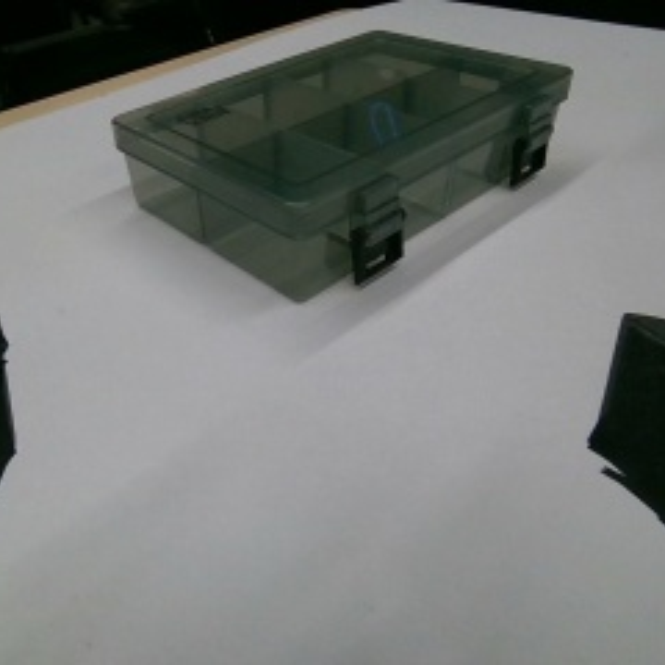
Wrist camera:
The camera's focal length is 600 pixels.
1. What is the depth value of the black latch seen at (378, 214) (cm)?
Maybe 23.6 centimeters.
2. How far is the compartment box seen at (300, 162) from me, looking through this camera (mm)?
It's about 262 millimeters away.
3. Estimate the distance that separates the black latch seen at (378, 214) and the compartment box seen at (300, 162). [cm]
Somewhere around 4.8 centimeters.
